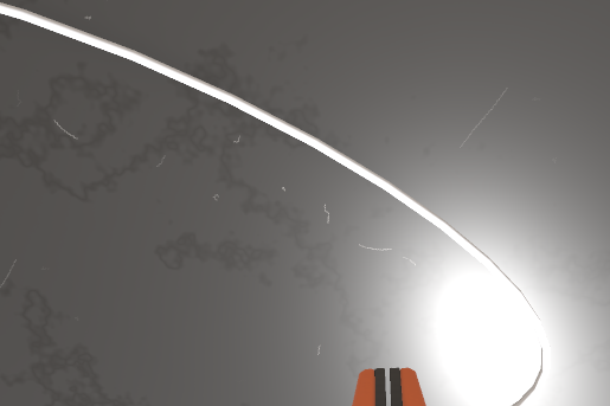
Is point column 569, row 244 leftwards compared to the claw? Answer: No
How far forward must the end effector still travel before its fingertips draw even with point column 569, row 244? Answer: 0.101 m
